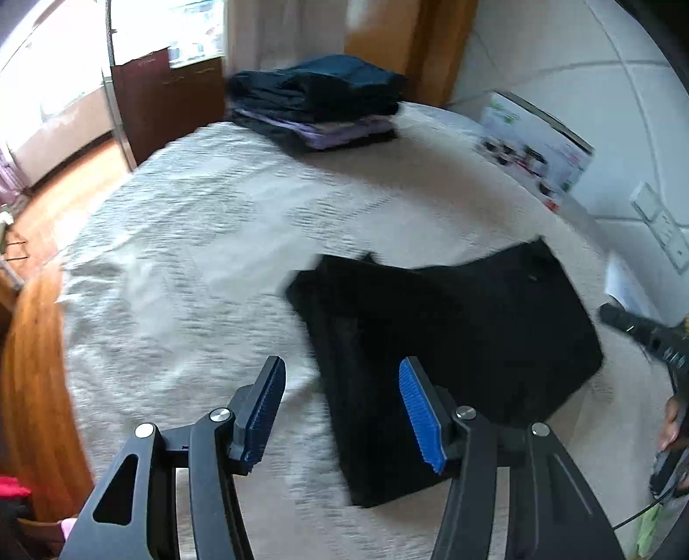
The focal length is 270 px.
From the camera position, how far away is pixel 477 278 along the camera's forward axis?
0.228 metres

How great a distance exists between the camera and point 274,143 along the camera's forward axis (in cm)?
33.9

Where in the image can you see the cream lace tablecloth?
(203,241)

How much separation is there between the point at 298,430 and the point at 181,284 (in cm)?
14.9

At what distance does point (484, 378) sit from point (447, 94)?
80.1cm

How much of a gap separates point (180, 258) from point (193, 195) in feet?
0.321

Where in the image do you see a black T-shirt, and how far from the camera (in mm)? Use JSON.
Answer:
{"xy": [453, 341], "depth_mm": 184}

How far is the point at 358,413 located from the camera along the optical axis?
14.2cm

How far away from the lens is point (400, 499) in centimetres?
12.4

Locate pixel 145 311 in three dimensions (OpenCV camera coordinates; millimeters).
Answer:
(-165, 24, 176)

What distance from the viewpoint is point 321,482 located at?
0.128 meters

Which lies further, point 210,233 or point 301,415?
point 210,233

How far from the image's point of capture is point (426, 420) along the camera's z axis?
0.074 m

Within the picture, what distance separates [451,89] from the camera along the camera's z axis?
0.606 meters

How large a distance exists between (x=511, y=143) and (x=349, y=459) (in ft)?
1.617

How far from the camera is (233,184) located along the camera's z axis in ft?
0.905

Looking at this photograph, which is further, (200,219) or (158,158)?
(158,158)

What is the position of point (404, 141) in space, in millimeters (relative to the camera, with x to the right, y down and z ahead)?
(97, -224, 386)

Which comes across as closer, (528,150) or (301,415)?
(301,415)
